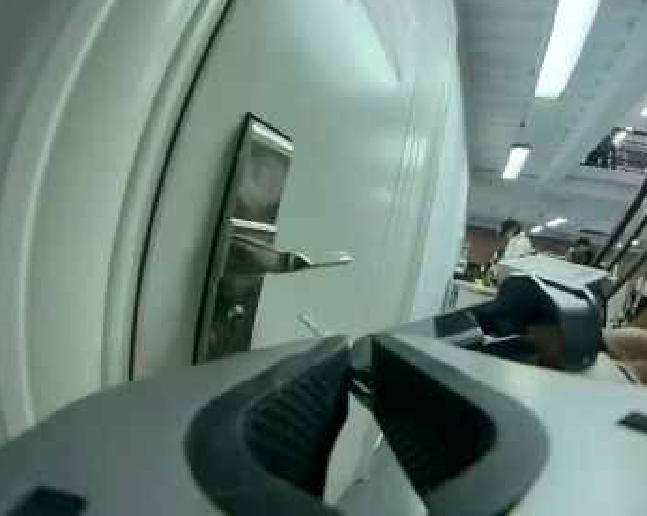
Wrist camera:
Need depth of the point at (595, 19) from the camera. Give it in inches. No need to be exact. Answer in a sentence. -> The distance between the lens and the point at (595, 19) is 32in.
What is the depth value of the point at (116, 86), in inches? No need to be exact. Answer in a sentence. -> The point at (116, 86) sits 5in from the camera.
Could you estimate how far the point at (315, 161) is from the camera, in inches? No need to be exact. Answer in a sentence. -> In this image, the depth of the point at (315, 161) is roughly 14in.
